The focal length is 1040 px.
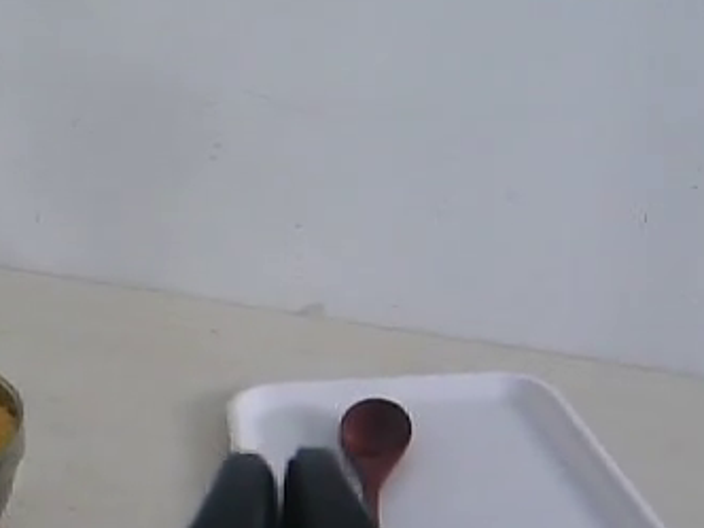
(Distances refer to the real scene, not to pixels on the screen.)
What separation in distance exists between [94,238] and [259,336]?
15.9 centimetres

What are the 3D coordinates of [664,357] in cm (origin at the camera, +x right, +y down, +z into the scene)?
(20.1, 6.0, 69.4)

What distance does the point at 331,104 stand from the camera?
68.3 centimetres

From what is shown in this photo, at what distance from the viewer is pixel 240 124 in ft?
2.317

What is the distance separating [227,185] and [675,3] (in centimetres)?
31.0

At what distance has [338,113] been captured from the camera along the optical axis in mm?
685

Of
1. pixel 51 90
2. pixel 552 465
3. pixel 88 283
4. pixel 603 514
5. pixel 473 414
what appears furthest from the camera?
pixel 88 283

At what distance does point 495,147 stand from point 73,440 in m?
0.313

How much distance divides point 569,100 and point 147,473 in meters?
0.332

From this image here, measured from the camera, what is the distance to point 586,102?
2.101ft

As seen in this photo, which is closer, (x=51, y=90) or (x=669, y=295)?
(x=669, y=295)

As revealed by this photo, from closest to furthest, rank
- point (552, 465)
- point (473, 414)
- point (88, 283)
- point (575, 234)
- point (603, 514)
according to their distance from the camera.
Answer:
1. point (603, 514)
2. point (552, 465)
3. point (473, 414)
4. point (575, 234)
5. point (88, 283)

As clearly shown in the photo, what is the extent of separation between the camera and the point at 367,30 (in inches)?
25.87

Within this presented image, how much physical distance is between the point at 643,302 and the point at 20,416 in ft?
1.312

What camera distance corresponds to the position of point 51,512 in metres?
0.516

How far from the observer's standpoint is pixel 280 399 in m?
0.620

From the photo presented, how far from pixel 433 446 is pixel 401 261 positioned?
0.530 ft

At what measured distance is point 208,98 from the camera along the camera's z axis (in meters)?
0.705

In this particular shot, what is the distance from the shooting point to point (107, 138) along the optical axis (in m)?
0.738

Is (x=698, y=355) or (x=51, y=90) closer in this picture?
(x=698, y=355)

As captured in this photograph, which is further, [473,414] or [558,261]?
[558,261]

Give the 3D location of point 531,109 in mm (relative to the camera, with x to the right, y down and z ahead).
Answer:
(110, -95, 651)

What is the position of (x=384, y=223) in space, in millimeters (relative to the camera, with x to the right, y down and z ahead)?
(22, -27, 708)
